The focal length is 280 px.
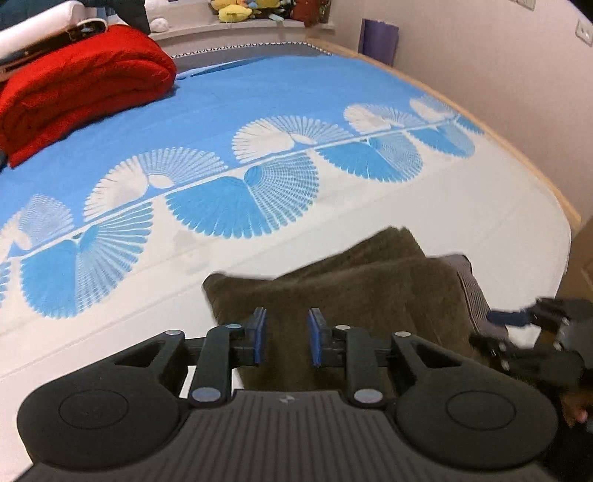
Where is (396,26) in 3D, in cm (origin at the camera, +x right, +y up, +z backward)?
(54.7, 114.8, -100.4)

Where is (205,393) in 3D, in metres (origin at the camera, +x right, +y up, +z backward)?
(-0.021, -0.036, -0.060)

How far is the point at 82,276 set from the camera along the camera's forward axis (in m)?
0.30

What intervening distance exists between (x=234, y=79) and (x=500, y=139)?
2.888ft

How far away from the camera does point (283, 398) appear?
6.0cm

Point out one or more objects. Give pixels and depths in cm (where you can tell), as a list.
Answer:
- red folded blanket (74, 81)
- pants (355, 289)
- wall (500, 74)
- bed sheet (259, 111): 60.6 cm

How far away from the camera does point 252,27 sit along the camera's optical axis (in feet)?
3.31

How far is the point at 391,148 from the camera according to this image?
54.9 centimetres

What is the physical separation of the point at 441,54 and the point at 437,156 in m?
0.92

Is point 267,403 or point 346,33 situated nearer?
point 267,403

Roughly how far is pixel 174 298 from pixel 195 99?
58.4 cm

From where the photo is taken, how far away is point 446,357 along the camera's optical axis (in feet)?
0.25

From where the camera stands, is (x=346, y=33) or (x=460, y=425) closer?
(x=460, y=425)

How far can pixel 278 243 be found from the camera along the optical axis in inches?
14.33

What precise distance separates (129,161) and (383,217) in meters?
0.48

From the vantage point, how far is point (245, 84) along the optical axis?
720mm

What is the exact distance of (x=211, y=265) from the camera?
33.4 cm
